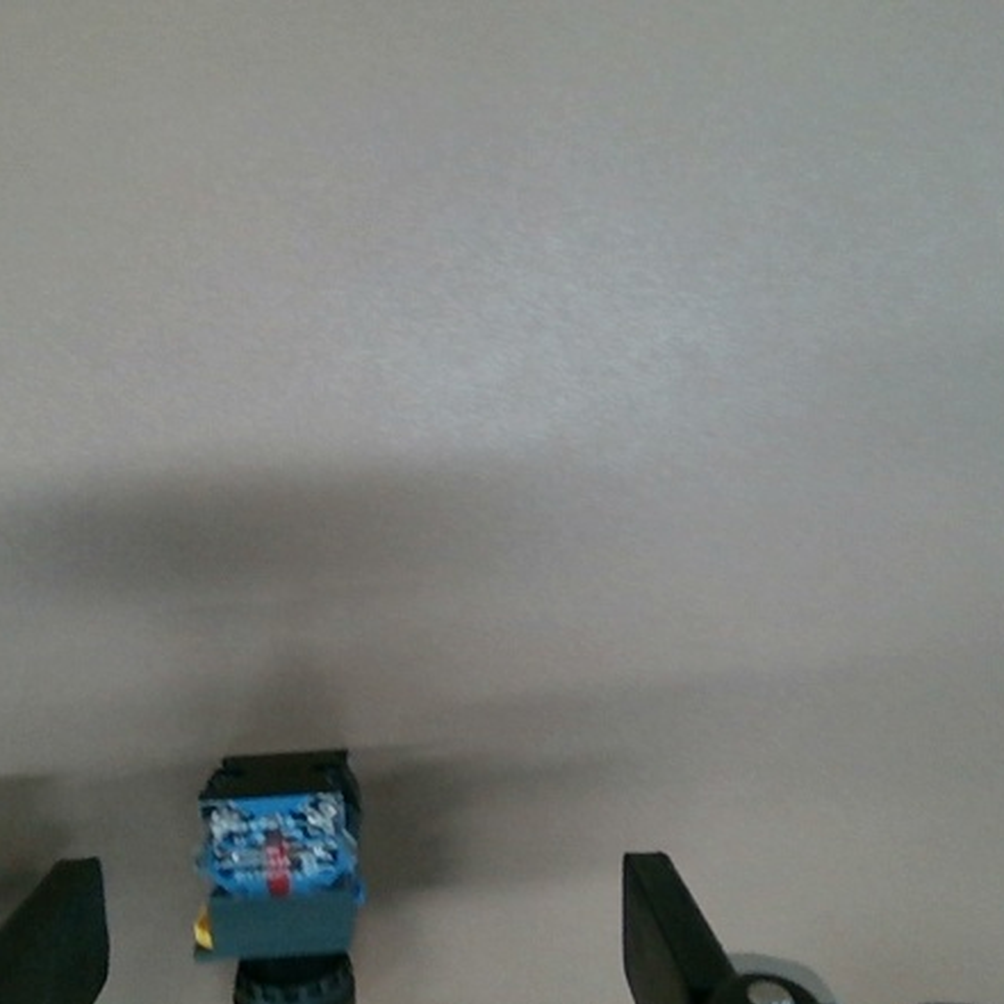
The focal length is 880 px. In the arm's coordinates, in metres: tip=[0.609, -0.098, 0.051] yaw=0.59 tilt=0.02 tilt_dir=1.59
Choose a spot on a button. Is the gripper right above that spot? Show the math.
Button: at (281, 866)
Going straight down, the gripper lands at: (375, 757)
Offset right in the image ≈ -0.021 m
Offset up in the image ≈ -0.016 m
Image right, in the arm's axes = (cos(yaw), sin(yaw)) = (cos(0.59), sin(0.59)) = (0.831, 0.556)
Image up, in the arm's axes = (-sin(yaw), cos(yaw)) = (-0.556, 0.831)
Move = offset right × image right + offset up × image up = -0.021 × (0.831, 0.556) + (-0.016) × (-0.556, 0.831) = (-0.009, -0.025) m
Target = tip + move = (0.609, -0.098) + (-0.009, -0.025) = (0.600, -0.123) m
Distance to move = √((-0.009)² + (-0.025)²) = 0.027 m
Lined up (within 0.02 m)? 0.027 ≥ 0.02, so no
